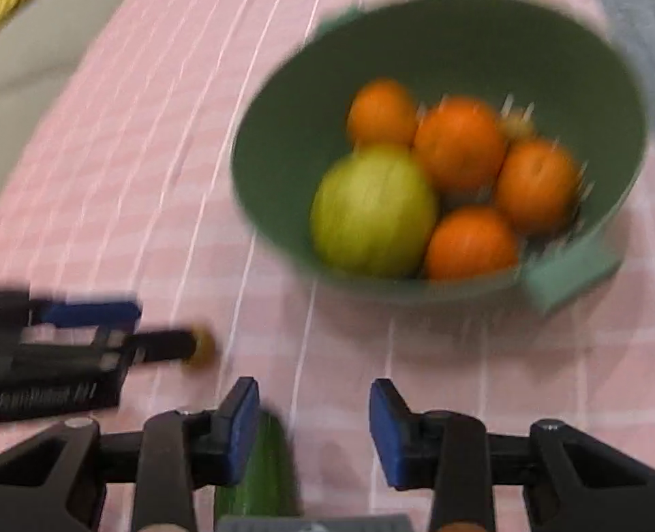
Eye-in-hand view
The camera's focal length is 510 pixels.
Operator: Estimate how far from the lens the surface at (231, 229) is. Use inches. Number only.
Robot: 13.3
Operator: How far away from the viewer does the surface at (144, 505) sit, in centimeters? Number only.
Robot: 6.3
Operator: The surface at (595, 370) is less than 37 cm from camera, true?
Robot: yes
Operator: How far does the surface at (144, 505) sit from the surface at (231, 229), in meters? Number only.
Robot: 0.283
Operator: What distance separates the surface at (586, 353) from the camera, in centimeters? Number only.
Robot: 21.8
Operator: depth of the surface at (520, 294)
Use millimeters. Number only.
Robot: 176
